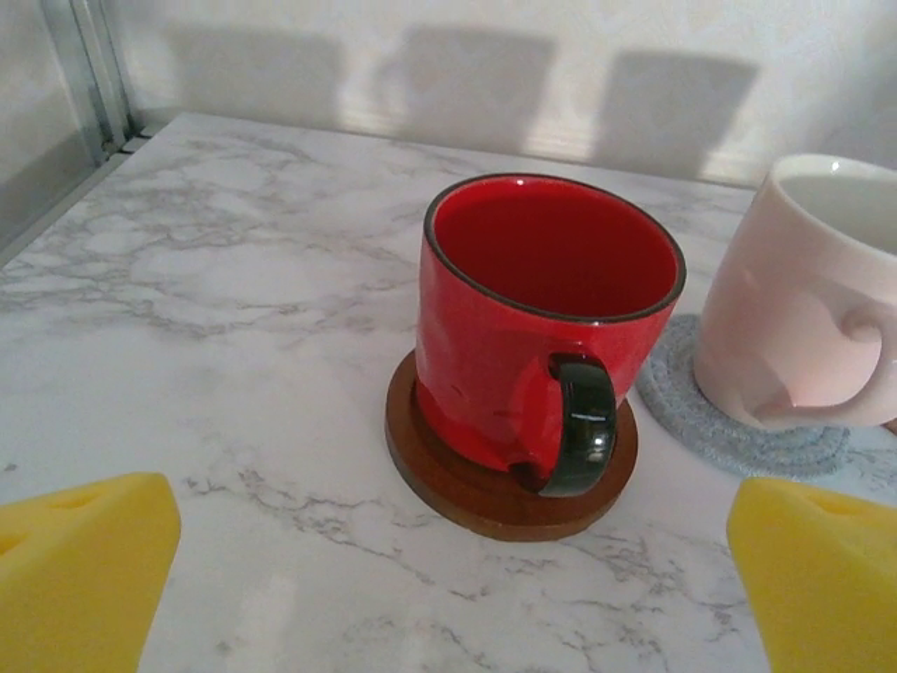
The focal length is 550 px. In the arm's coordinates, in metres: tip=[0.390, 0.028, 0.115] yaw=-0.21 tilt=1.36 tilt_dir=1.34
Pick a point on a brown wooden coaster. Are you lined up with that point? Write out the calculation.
Brown wooden coaster: pixel (491, 484)
Going straight down, the gripper lands: below the picture
Offset right in the picture ≈ 0.025 m
Offset up in the picture ≈ 0.067 m
Picture right, in the arm's axes = (cos(yaw), sin(yaw)) = (cos(-0.21), sin(-0.21)) = (0.978, -0.208)
Picture up, in the arm's axes = (-sin(yaw), cos(yaw)) = (0.208, 0.978)
Move = offset right × picture right + offset up × picture up = 0.025 × (0.978, -0.208) + 0.067 × (0.208, 0.978) = (0.038, 0.060) m
Target = tip + move = (0.390, 0.028) + (0.038, 0.060) = (0.428, 0.088) m
Distance to move = √(0.038² + 0.060²) = 0.071 m
Lined up (within 0.02 m)? 0.071 ≥ 0.02, so no
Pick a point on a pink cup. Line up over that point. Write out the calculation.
Pink cup: pixel (806, 300)
Going straight down, the gripper lands: below the picture
Offset right in the picture ≈ 0.126 m
Offset up in the picture ≈ 0.103 m
Picture right, in the arm's axes = (cos(yaw), sin(yaw)) = (cos(-0.21), sin(-0.21)) = (0.978, -0.208)
Picture up, in the arm's axes = (-sin(yaw), cos(yaw)) = (0.208, 0.978)
Move = offset right × picture right + offset up × picture up = 0.126 × (0.978, -0.208) + 0.103 × (0.208, 0.978) = (0.145, 0.075) m
Target = tip + move = (0.390, 0.028) + (0.145, 0.075) = (0.535, 0.103) m
Distance to move = √(0.145² + 0.075²) = 0.163 m
Lined up to begin with (within 0.02 m)? 0.163 ≥ 0.02, so no
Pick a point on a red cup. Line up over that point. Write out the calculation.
Red cup: pixel (540, 330)
Going straight down, the gripper lands: below the picture
Offset right in the picture ≈ 0.026 m
Offset up in the picture ≈ 0.066 m
Picture right, in the arm's axes = (cos(yaw), sin(yaw)) = (cos(-0.21), sin(-0.21)) = (0.978, -0.208)
Picture up, in the arm's axes = (-sin(yaw), cos(yaw)) = (0.208, 0.978)
Move = offset right × picture right + offset up × picture up = 0.026 × (0.978, -0.208) + 0.066 × (0.208, 0.978) = (0.039, 0.059) m
Target = tip + move = (0.390, 0.028) + (0.039, 0.059) = (0.429, 0.087) m
Distance to move = √(0.039² + 0.059²) = 0.071 m
Lined up to begin with (within 0.02 m)? 0.071 ≥ 0.02, so no
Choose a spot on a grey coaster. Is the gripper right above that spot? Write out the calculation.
Grey coaster: pixel (729, 428)
Going straight down, the gripper lands: below the picture
Offset right in the picture ≈ 0.138 m
Offset up in the picture ≈ 0.110 m
Picture right, in the arm's axes = (cos(yaw), sin(yaw)) = (cos(-0.21), sin(-0.21)) = (0.978, -0.208)
Picture up, in the arm's axes = (-sin(yaw), cos(yaw)) = (0.208, 0.978)
Move = offset right × picture right + offset up × picture up = 0.138 × (0.978, -0.208) + 0.110 × (0.208, 0.978) = (0.158, 0.079) m
Target = tip + move = (0.390, 0.028) + (0.158, 0.079) = (0.548, 0.107) m
Distance to move = √(0.158² + 0.079²) = 0.177 m
Lined up (within 0.02 m)? 0.177 ≥ 0.02, so no
